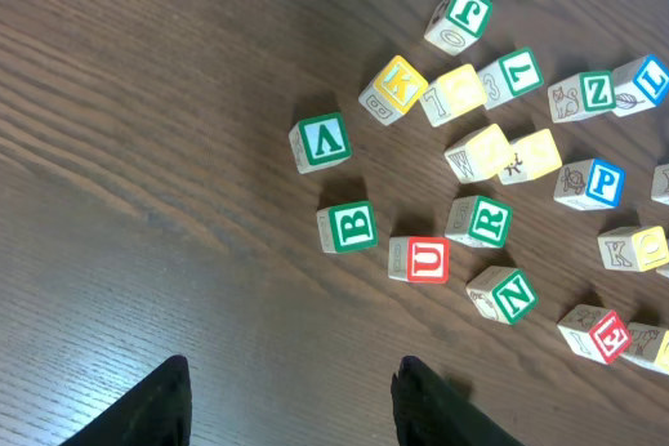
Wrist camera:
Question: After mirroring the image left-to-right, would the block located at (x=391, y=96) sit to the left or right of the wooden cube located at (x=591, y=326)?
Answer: right

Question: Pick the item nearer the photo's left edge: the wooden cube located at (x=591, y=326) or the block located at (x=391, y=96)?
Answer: the block

